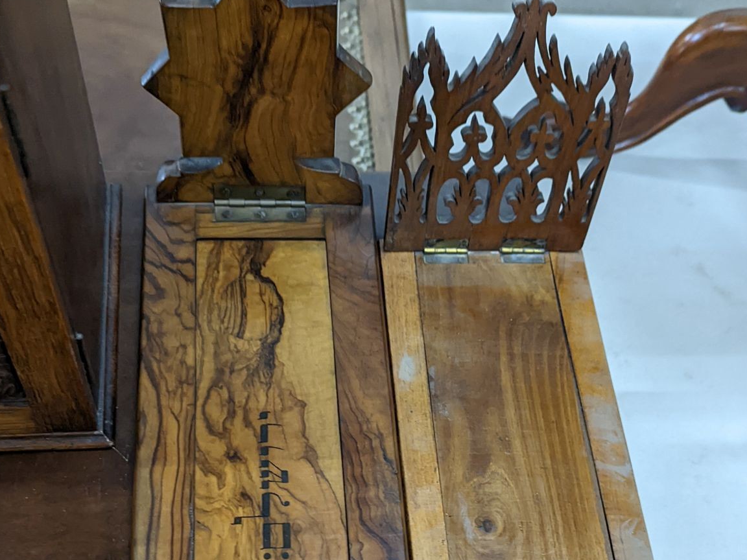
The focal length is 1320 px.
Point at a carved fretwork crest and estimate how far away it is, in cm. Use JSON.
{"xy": [499, 150], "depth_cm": 62.5}
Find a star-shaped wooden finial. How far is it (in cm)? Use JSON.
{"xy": [256, 87], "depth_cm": 60.5}
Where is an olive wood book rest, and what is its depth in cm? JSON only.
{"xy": [382, 478], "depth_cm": 60.4}
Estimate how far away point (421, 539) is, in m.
0.588
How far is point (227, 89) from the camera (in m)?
0.606
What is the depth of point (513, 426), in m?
0.622
